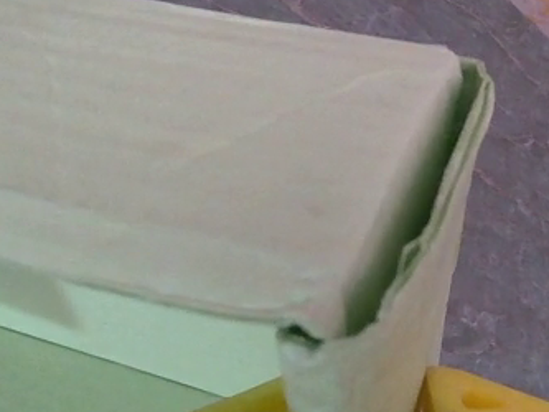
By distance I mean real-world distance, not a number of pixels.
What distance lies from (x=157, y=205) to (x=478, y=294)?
0.331 metres

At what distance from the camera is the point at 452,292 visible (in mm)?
360

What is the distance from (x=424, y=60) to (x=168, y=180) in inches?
1.52

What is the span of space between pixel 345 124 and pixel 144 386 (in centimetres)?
11.2

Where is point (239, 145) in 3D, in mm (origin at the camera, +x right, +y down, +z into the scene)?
(-4, -7, 73)

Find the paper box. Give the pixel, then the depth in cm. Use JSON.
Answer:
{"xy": [134, 160], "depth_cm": 7.2}

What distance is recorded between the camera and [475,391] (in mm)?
81

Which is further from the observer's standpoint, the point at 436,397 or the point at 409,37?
the point at 409,37

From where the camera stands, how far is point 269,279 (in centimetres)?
5.9

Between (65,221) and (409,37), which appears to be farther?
(409,37)

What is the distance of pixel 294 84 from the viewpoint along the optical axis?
0.268 ft

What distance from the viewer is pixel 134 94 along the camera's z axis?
0.081m

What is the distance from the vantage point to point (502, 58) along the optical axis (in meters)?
0.416

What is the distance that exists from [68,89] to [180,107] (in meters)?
0.015

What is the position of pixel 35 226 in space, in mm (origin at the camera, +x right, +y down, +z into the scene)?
(-23, 2, 66)

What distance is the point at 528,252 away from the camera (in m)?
0.386

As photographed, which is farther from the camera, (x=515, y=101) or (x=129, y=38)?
(x=515, y=101)

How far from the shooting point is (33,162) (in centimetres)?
7.3
